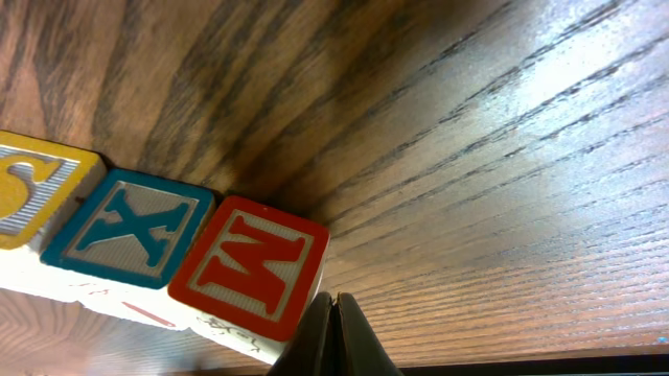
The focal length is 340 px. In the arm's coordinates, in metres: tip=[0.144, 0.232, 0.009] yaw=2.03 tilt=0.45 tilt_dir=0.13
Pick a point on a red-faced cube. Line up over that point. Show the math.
Red-faced cube: at (247, 278)
Going straight down, the gripper lands at: (340, 252)
Error right in the picture ≈ -0.019 m
Error up in the picture ≈ 0.020 m (measured parallel to the ground, though from here the point appears below the landing spot)
Picture right, in the arm's axes = (cos(yaw), sin(yaw)) = (cos(2.03), sin(2.03)) = (-0.443, 0.896)
Picture up, in the arm's axes = (-sin(yaw), cos(yaw)) = (-0.896, -0.443)
Move = error right · picture right + error up · picture up = -0.019 · (-0.443, 0.896) + 0.020 · (-0.896, -0.443) = (-0.010, -0.026) m
Target = tip + move = (0.144, 0.232) + (-0.010, -0.026) = (0.134, 0.206) m
Length of the move = √((-0.010)² + (-0.026)²) = 0.028 m
Lined up to begin with (within 0.02 m)? 0.028 ≥ 0.02, so no
